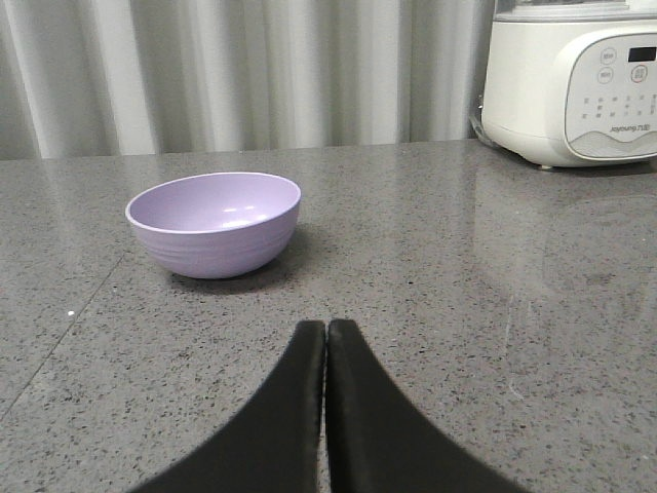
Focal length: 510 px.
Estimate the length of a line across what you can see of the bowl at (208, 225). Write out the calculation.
True span ≈ 11.5 cm
Edges: (131, 225), (295, 225)
Apparent span = 295 - 131 = 164 px
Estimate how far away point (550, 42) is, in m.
0.543
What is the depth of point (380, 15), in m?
0.707
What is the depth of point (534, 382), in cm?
27.7
